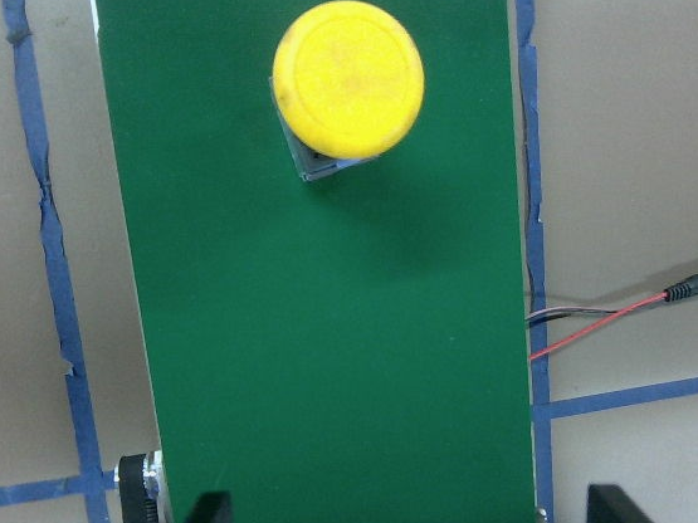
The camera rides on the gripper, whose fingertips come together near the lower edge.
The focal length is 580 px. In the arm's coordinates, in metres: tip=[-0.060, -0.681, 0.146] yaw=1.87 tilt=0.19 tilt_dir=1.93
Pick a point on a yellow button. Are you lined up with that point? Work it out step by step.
Yellow button: pixel (347, 64)
Spot straight below the gripper: (356, 416)
Error right in the picture ~ -0.014 m
Error up in the picture ~ 0.115 m
Picture right, in the arm's axes = (cos(yaw), sin(yaw)) = (cos(1.87), sin(1.87)) = (-0.295, 0.956)
Picture up, in the arm's axes = (-sin(yaw), cos(yaw)) = (-0.956, -0.295)
Move = error right * picture right + error up * picture up = -0.014 * (-0.295, 0.956) + 0.115 * (-0.956, -0.295) = (-0.106, -0.047) m
Goal = tip + move = (-0.060, -0.681) + (-0.106, -0.047) = (-0.166, -0.728) m
Length of the move = sqrt((-0.106)**2 + (-0.047)**2) = 0.116 m
Lined up (within 0.02 m)? 0.116 >= 0.02, so no
